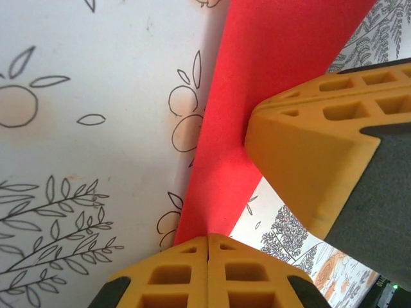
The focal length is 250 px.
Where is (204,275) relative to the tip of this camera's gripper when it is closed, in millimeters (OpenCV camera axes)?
(-2, -4, -29)

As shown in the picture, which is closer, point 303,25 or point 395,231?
point 395,231

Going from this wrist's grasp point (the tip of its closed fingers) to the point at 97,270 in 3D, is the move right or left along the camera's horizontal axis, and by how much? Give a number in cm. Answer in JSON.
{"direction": "left", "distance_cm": 3.1}

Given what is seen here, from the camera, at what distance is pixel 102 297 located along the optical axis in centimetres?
5.6

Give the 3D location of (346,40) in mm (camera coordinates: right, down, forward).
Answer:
(55, -43, 96)

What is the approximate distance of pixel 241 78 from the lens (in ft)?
0.255

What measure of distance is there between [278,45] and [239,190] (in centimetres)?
5.2

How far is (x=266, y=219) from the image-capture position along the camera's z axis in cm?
11.8

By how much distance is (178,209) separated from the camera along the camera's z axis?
8.2cm

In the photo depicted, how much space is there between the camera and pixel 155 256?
0.075 meters

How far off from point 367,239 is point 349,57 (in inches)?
3.74

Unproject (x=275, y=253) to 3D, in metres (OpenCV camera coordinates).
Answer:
(0.038, 0.053, 0.132)

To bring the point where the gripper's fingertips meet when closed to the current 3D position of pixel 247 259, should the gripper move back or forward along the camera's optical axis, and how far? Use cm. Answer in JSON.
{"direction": "back", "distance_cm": 2.2}

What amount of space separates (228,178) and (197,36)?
4.6 cm

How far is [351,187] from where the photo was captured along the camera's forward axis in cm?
6.1

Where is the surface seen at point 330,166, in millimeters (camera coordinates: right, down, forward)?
(31, 3, 60)

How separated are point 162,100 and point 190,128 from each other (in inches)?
0.51

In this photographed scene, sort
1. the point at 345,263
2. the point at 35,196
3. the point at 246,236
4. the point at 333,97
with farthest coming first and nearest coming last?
the point at 345,263, the point at 246,236, the point at 333,97, the point at 35,196

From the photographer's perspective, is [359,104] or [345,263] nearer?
[359,104]

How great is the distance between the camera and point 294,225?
13.8 cm

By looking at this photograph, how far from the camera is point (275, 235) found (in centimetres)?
12.7

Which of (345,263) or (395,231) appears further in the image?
(345,263)

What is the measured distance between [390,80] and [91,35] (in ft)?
0.283

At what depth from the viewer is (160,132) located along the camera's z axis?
0.070 metres

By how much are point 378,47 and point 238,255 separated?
14.3 cm

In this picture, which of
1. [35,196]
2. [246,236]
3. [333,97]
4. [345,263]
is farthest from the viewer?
[345,263]

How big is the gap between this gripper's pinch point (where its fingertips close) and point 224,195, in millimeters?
21
